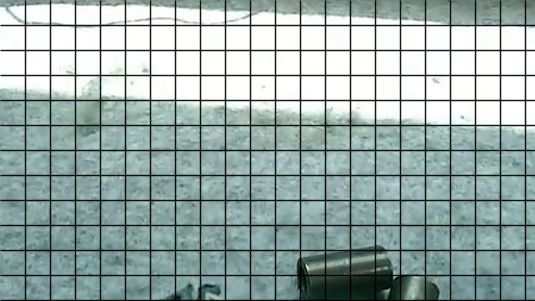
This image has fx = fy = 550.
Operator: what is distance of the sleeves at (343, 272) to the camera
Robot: 0.211m
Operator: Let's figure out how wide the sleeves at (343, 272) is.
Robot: 0.016m
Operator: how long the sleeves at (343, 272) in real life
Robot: 0.037m
